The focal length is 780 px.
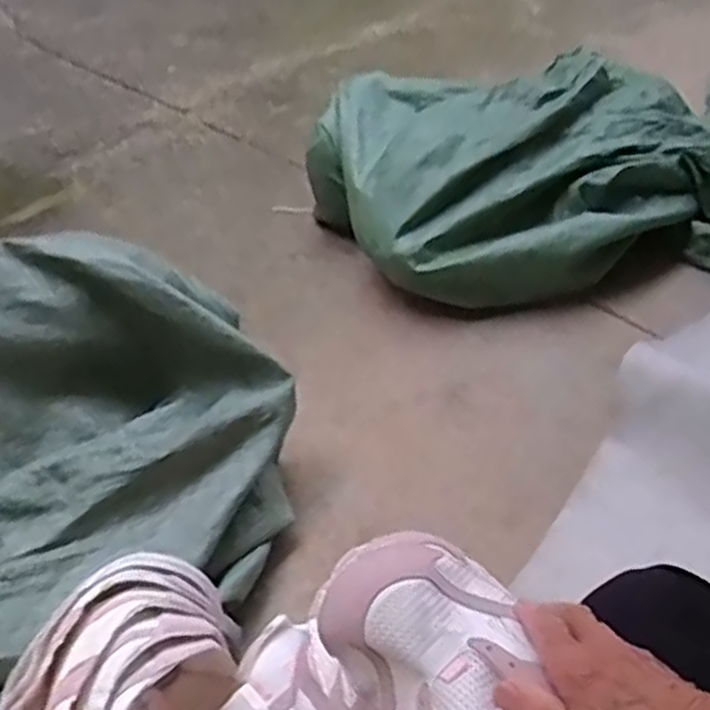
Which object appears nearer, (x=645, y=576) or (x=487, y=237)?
(x=645, y=576)

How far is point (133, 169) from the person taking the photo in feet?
6.570

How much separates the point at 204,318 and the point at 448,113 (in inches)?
28.26

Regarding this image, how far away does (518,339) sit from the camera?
52.73 inches

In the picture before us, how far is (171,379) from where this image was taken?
1135 millimetres

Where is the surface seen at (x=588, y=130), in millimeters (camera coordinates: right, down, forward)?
(456, -429, 1545)

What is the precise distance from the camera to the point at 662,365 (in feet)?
4.049

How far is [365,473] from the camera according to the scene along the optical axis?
3.810 ft

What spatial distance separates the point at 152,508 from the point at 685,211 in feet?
3.756

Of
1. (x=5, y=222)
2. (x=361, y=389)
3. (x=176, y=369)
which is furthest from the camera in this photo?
(x=5, y=222)

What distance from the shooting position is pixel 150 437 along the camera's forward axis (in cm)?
101.3

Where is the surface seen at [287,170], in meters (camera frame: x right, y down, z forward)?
(-0.149, -0.422, 1.946)

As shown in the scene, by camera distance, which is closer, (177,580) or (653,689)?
(653,689)

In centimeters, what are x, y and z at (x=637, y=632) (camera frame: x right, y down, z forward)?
(19.4, 19.0, 49.5)

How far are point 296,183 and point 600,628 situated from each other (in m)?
1.582

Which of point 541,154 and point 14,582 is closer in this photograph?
point 14,582

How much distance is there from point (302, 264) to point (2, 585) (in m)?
0.921

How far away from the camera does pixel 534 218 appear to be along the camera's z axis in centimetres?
146.8

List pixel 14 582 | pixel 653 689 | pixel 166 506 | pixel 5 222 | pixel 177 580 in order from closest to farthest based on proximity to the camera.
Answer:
pixel 653 689
pixel 177 580
pixel 14 582
pixel 166 506
pixel 5 222

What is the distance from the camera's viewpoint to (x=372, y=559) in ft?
1.531

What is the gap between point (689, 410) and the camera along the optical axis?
46.96 inches

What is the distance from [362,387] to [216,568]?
445 millimetres

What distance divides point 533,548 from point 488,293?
507 millimetres
